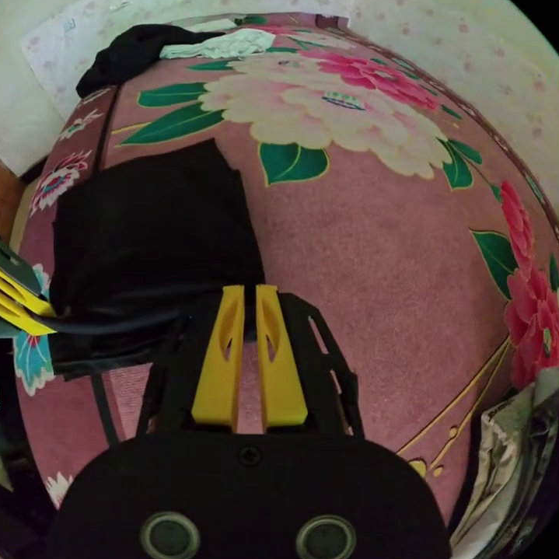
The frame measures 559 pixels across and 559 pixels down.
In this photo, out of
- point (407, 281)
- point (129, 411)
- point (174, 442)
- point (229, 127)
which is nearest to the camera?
point (174, 442)

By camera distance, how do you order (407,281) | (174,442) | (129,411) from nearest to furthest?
(174,442) < (129,411) < (407,281)

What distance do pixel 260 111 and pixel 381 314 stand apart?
0.404 m

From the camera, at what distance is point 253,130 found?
32.1cm

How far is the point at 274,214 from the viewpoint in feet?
0.841

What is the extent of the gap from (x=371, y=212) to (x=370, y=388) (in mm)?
217

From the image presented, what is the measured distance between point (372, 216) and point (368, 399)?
0.221 m

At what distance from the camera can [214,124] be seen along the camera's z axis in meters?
0.321

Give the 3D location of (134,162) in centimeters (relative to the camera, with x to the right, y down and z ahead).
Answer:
(-21.3, -18.4, 25.8)

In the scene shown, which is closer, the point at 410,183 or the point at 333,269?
the point at 333,269

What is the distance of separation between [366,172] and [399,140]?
0.608 feet

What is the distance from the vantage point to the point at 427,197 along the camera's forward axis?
318 millimetres

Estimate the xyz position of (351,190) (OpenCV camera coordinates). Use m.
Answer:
(0.103, -0.126, 0.291)

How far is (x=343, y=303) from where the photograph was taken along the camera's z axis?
0.743 ft

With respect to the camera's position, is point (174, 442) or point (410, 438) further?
point (410, 438)

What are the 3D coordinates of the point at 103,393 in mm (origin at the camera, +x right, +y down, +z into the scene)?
(-178, 117, 157)

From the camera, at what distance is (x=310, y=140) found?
1.069 ft

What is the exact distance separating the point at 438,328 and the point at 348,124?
15.54 inches

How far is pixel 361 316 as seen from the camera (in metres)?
0.224

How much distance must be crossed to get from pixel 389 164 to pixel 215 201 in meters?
0.306

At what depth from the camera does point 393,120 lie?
41.4 centimetres

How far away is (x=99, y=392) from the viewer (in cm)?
15.7

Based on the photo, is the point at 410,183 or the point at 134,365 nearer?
the point at 134,365
